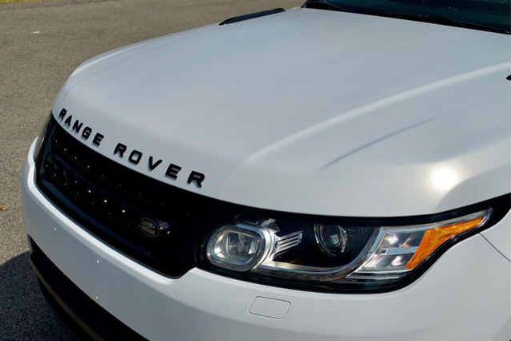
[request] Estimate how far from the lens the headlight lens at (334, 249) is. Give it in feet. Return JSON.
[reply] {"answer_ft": 9.1}
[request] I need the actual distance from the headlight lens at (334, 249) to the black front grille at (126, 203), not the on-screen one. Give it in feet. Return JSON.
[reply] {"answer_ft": 2.1}
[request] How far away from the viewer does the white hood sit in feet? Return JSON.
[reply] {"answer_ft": 10.0}
